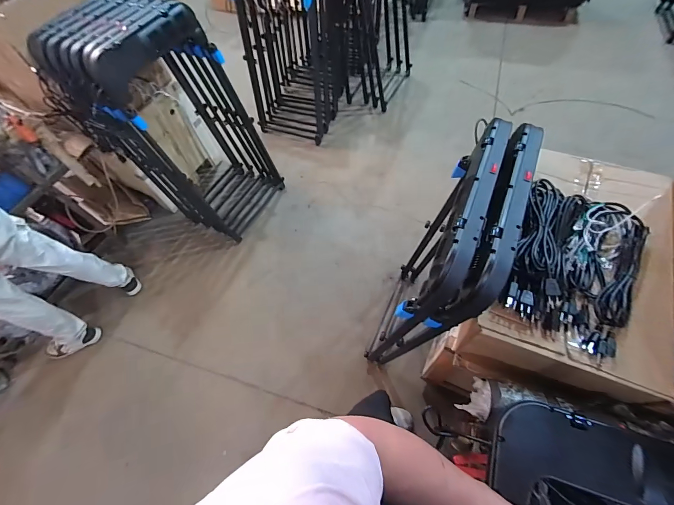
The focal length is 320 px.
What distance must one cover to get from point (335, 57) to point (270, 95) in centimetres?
58.0

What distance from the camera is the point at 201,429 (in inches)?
59.41

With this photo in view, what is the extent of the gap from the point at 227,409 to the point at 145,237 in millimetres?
1142

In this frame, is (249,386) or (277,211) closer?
(249,386)

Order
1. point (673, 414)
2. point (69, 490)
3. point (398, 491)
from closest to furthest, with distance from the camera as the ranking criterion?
point (398, 491) < point (673, 414) < point (69, 490)

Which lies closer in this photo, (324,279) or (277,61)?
(324,279)

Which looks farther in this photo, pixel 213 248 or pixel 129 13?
pixel 213 248

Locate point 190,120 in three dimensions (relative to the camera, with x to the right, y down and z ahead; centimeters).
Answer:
(-90.0, -81.1, 196.4)

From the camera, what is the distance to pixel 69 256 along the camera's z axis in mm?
1489

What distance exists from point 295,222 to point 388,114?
1.20 metres

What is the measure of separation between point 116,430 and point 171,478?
0.38m

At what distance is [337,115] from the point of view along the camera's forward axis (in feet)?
8.00

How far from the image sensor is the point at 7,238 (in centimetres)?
126.4

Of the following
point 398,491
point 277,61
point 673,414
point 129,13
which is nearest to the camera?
point 398,491

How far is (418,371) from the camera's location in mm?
1482

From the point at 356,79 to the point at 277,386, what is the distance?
87.47 inches

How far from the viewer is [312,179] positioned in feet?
7.15

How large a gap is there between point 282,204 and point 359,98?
1.13 metres

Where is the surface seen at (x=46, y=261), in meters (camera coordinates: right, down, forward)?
(-1.264, 0.040, 1.404)

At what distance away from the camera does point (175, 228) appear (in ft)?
6.71

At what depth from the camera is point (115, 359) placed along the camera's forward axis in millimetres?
1717

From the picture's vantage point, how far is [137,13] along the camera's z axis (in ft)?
4.03

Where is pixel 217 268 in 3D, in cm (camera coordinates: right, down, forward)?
(-70.7, 9.4, 191.1)
